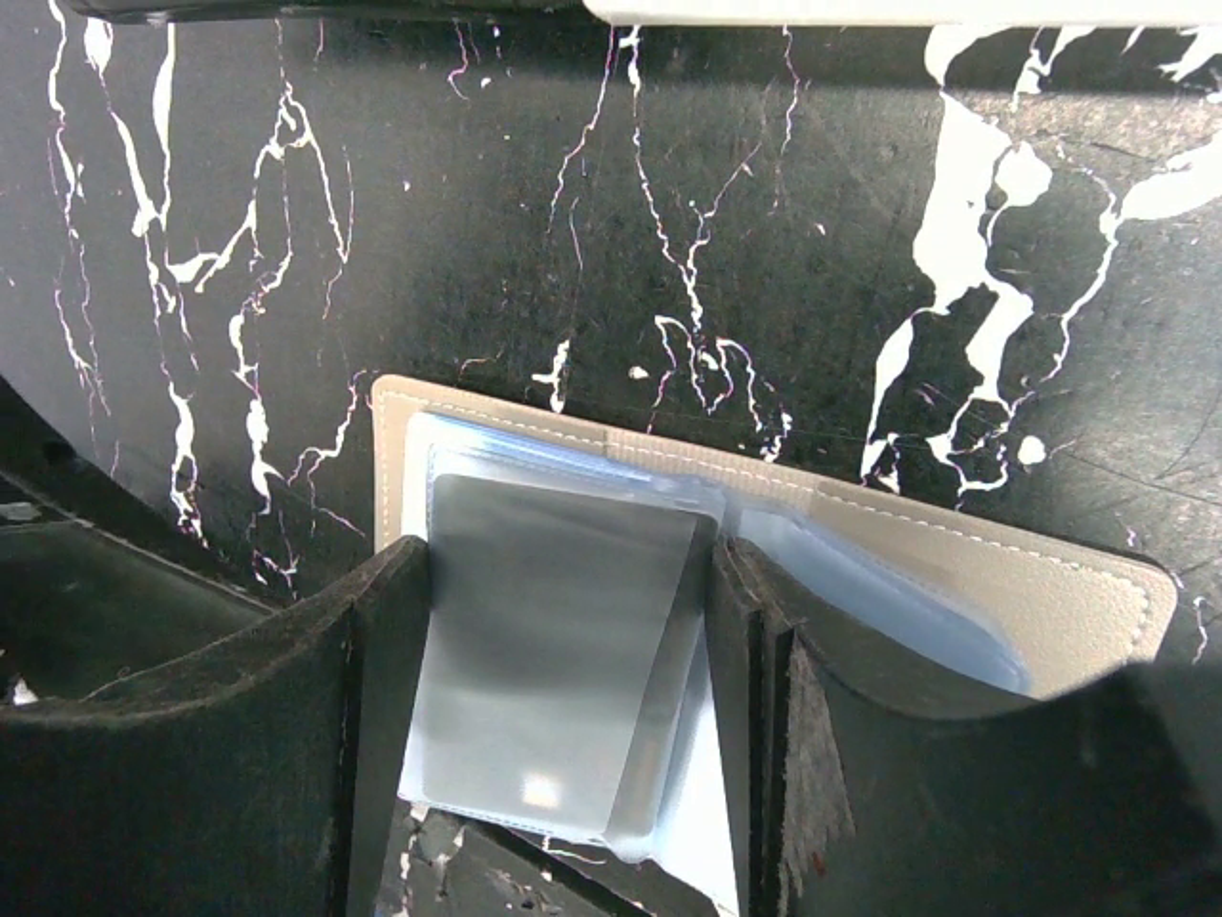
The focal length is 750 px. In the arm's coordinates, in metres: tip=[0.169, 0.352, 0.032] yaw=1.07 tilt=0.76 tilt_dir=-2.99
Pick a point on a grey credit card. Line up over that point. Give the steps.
Grey credit card: pixel (556, 652)
Going straight down, the gripper lands at: (571, 550)
Error right in the image ≈ -0.001 m
Error up in the image ≈ -0.021 m
Image right, in the arm's axes = (cos(yaw), sin(yaw)) = (cos(1.07), sin(1.07)) = (0.480, 0.877)
Image up, in the arm's axes = (-sin(yaw), cos(yaw)) = (-0.877, 0.480)
Move = error right × image right + error up × image up = -0.001 × (0.480, 0.877) + (-0.021) × (-0.877, 0.480) = (0.018, -0.011) m
New position = tip + move = (0.169, 0.352) + (0.018, -0.011) = (0.187, 0.341) m
Length of the move = √(0.018² + (-0.011)²) = 0.021 m
Lined up before the move (within 0.02 m)? 0.021 ≥ 0.02, so no
